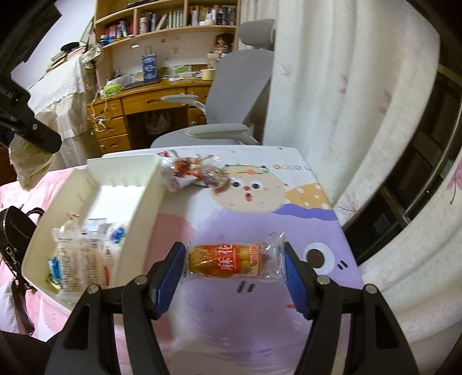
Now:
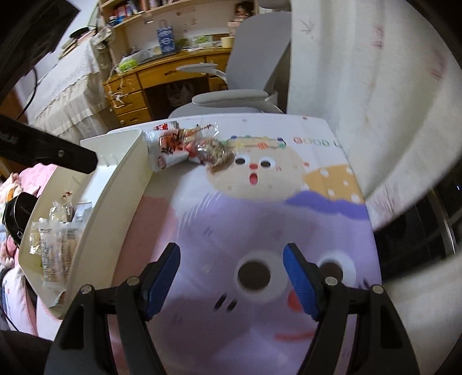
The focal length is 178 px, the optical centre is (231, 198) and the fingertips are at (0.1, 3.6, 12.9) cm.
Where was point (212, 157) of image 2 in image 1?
[216, 181]
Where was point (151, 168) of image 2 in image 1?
[167, 189]
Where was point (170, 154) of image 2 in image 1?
[182, 178]
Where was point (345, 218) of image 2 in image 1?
[320, 221]
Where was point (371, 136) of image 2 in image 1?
[334, 160]
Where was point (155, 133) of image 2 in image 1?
[166, 159]
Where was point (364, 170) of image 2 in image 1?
[330, 185]
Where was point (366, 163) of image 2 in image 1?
[331, 180]
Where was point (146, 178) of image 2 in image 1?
[160, 197]
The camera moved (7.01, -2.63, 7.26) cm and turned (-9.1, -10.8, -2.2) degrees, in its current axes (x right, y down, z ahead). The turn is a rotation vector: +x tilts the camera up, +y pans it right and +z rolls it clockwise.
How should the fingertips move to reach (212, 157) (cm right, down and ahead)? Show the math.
In image 1: (216, 181)
Lens distortion: small
Corrected for the turn = (216, 181) rotated by (9.1, 10.8, 2.2) degrees = (251, 152)
Parallax in x = 251 − 212 = 39 px
Pixels from centre = 251 − 231 = 20 px
Depth = (focal length × move right − pixels from centre × move ahead) ÷ parallax = (178 × 7.01 − 20 × 7.26) ÷ 39 = (1247.78 − 145.2) ÷ 39 = 1102.58 ÷ 39 = 28.3 cm
Right of the camera ≈ -3.2 cm
Down from the camera ≈ -6.7 cm
From the fingertips = (right, down, depth) − fingertips = (-3.2, -6.7, 28.3) − (0.1, 3.6, 12.9) = (-3.3, -10.3, 15.4) cm
Would closing now pinch that exact spot? no
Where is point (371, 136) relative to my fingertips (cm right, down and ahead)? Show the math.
In image 1: (334, 160)
Lens distortion: too large to triangulate
Depth ≈ 19.9 cm
Right of the camera ≈ 21.8 cm
Down from the camera ≈ -9.7 cm
From the fingertips = (right, down, depth) − fingertips = (21.8, -9.7, 19.9) − (0.1, 3.6, 12.9) = (21.7, -13.3, 7.0) cm
Would closing now pinch that exact spot? no
